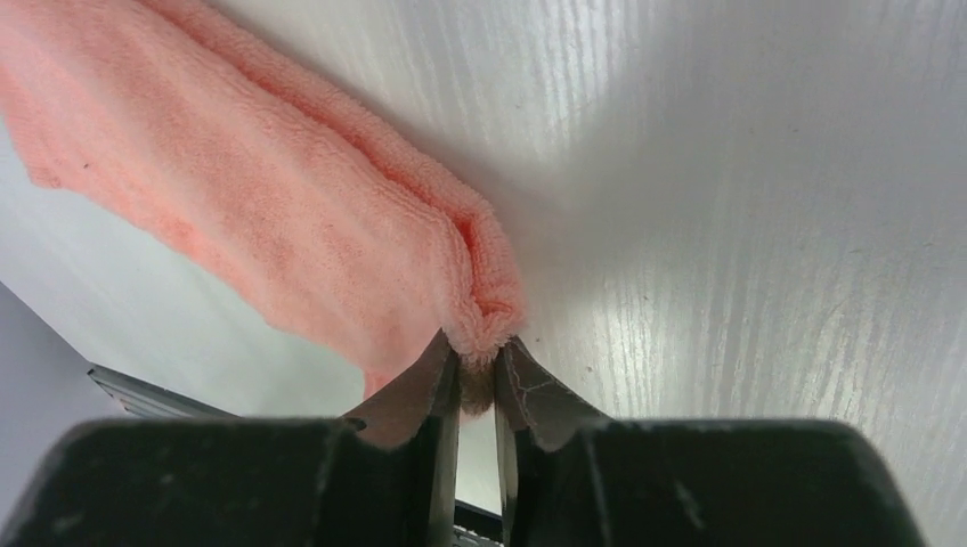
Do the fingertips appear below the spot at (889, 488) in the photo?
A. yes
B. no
B.
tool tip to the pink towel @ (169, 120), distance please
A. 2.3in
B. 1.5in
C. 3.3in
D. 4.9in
D.
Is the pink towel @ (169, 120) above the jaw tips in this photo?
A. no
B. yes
B.
